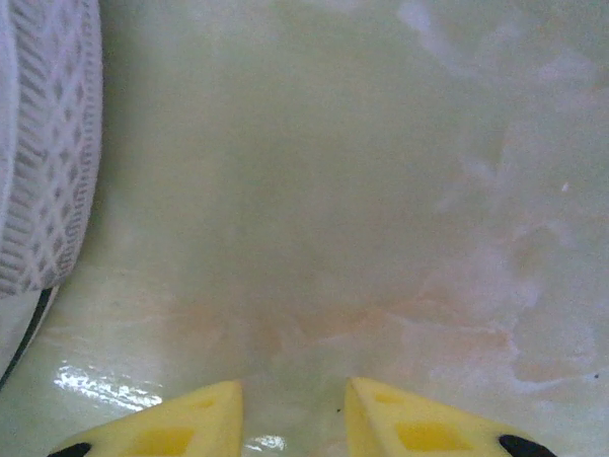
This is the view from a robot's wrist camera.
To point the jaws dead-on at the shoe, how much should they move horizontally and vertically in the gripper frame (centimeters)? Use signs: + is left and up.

(4.0, 7.3)

